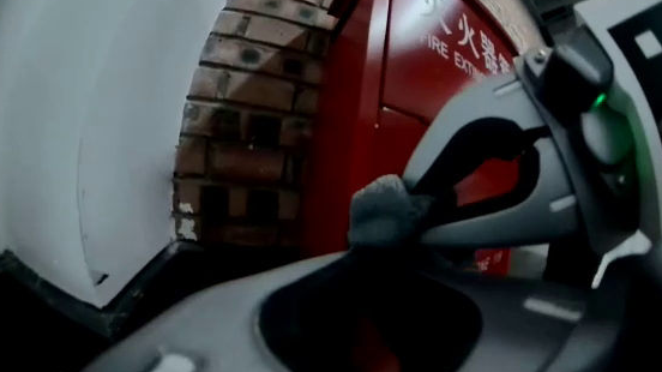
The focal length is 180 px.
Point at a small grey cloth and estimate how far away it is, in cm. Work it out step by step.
Location: (386, 216)
Opposite edges: (350, 211), (427, 211)
Span in the image = 427 - 350 = 77 px
True span ≈ 4.2 cm
Distance from the camera = focal length · true span / span in the image = 180 · 4.2 / 77 = 9.8 cm
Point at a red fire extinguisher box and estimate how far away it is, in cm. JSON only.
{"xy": [413, 40], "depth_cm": 14.0}
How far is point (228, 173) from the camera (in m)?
0.247
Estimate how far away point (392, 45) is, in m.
0.131
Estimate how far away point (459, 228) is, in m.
0.087
